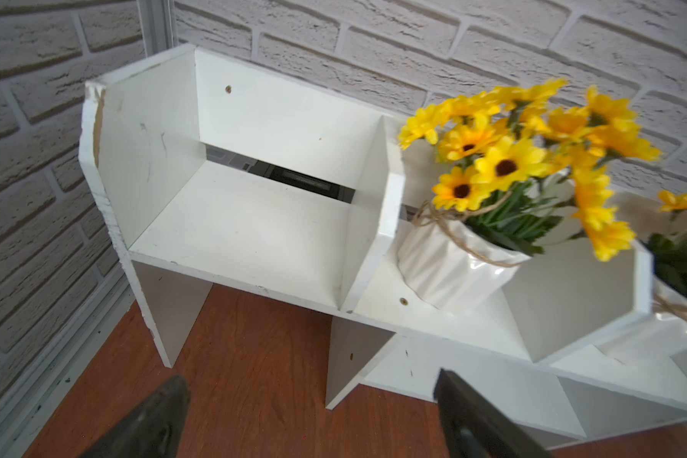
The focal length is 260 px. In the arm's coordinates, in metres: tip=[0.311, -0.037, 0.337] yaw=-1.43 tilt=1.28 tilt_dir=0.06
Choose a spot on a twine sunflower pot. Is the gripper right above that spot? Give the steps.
Twine sunflower pot: pixel (453, 267)
Where the gripper would land: (278, 429)
Gap right in the picture ≈ 0.131 m
Gap up in the picture ≈ 0.103 m
Picture right, in the arm's axes = (cos(yaw), sin(yaw)) = (cos(-1.43), sin(-1.43)) = (0.140, -0.990)
Picture up, in the arm's axes = (-sin(yaw), cos(yaw)) = (0.990, 0.140)
Move = gap right · picture right + gap up · picture up = 0.131 · (0.140, -0.990) + 0.103 · (0.990, 0.140) = (0.120, -0.115) m
New position = tip + move = (0.311, -0.037) + (0.120, -0.115) = (0.431, -0.152) m
Distance to move = √(0.120² + (-0.115)²) = 0.166 m
Lined up (within 0.02 m)? 0.166 ≥ 0.02, so no
